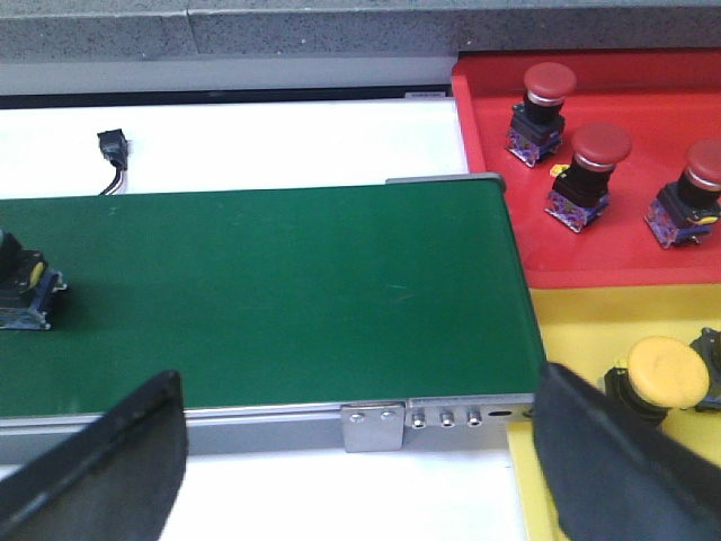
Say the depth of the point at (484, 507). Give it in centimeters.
31.4 cm
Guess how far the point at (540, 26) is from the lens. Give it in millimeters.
449 mm
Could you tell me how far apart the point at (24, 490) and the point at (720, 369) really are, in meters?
0.348 m
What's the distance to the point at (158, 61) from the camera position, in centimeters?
48.7 cm
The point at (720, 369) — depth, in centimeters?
31.5 cm
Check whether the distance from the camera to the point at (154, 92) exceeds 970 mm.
no
